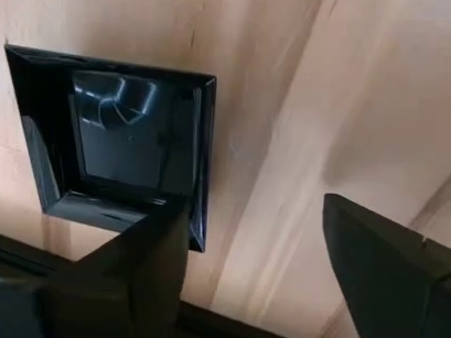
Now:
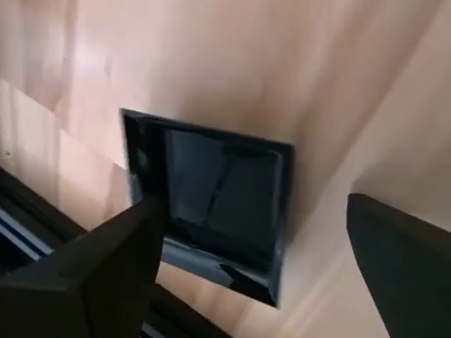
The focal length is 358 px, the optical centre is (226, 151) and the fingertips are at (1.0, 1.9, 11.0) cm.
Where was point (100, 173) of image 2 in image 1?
[22, 172]
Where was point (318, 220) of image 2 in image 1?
[271, 164]
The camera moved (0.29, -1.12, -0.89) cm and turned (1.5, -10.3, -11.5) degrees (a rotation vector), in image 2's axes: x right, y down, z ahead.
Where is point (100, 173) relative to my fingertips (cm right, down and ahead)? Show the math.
Match in image 1: (22, 172)
Lens distortion: small
Corrected for the turn = (22, 172) rotated by (-1.5, 10.3, 11.5) degrees = (99, 148)
Disparity in y = 148 − 173 = -25 px
Pixels from centre = 148 − 151 = -3 px
Depth = (focal length × move down − pixels from centre × move ahead) ÷ disparity = (358 × (-1.12) − (-3) × (-0.89)) ÷ (-25) = (-400.96 − 2.67) ÷ (-25) = -403.63 ÷ (-25) = 16.1 cm
Right of the camera = (x − centre x) × depth ÷ focal length = (100 − 226) × 16.1 ÷ 358 = -5.7 cm
Down from the camera = (y − centre y) × depth ÷ focal length = (173 − 151) × 16.1 ÷ 358 = 1.0 cm
Offset = (right, down, depth) − fingertips = (-5.7, 1.0, 16.1) − (1.0, 1.9, 11.0) = (-6.7, -0.9, 5.1) cm
Between the fingers? no
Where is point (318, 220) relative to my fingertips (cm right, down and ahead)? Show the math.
Match in image 1: (271, 164)
Lens distortion: small
Corrected for the turn = (271, 164) rotated by (-1.5, 10.3, 11.5) degrees = (334, 190)
Disparity in y = 190 − 220 = -30 px
Pixels from centre = 190 − 151 = 39 px
Depth = (focal length × move down − pixels from centre × move ahead) ÷ disparity = (358 × (-1.12) − 39 × (-0.89)) ÷ (-30) = (-400.96 − (-34.71)) ÷ (-30) = -366.25 ÷ (-30) = 12.2 cm
Right of the camera = (x − centre x) × depth ÷ focal length = (318 − 226) × 12.2 ÷ 358 = 3.1 cm
Down from the camera = (y − centre y) × depth ÷ focal length = (220 − 151) × 12.2 ÷ 358 = 2.4 cm
Offset = (right, down, depth) − fingertips = (3.1, 2.4, 12.2) − (1.0, 1.9, 11.0) = (2.1, 0.5, 1.2) cm
Between the fingers? maybe
